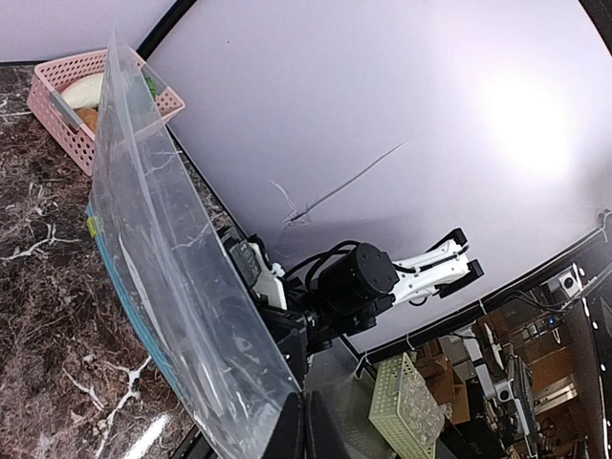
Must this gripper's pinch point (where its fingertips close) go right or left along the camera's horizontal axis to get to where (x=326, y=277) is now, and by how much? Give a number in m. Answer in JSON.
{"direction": "right", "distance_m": 0.027}

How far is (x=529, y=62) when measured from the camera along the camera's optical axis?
0.482 m

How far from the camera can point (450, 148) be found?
0.603 meters

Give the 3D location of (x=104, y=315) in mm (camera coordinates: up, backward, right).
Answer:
(-115, -384, -263)

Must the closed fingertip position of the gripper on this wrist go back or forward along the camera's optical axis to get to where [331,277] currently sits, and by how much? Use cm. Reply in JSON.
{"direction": "forward", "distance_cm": 23.1}

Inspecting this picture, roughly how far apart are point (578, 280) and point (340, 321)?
2.005 ft

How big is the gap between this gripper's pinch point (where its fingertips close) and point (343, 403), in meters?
0.684

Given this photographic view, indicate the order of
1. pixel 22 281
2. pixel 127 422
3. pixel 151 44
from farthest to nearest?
pixel 151 44, pixel 22 281, pixel 127 422

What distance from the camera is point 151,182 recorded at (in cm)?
11.2

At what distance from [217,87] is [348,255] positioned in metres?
0.597

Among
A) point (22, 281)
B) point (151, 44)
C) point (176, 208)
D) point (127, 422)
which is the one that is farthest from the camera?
point (151, 44)

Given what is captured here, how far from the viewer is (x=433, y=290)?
484 millimetres

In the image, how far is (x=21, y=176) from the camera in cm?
35.9

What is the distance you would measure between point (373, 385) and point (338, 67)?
31.22 inches

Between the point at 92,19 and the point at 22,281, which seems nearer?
the point at 22,281

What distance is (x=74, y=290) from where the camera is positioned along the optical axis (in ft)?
1.192

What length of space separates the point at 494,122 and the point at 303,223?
0.481m

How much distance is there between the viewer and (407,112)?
23.97 inches

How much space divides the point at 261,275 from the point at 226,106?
0.575 metres

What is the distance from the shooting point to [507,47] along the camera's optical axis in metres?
0.489

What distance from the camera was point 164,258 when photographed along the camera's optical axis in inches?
4.41

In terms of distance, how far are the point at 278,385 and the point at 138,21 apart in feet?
2.750

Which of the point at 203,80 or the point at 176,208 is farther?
the point at 203,80

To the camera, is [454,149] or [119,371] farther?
[454,149]

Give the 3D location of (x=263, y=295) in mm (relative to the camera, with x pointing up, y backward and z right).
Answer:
(-57, -285, -30)

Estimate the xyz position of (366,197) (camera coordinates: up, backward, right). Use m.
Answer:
(0.071, -0.698, 0.149)

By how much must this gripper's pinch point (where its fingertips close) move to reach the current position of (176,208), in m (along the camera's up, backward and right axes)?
(0.062, -0.023, -0.047)
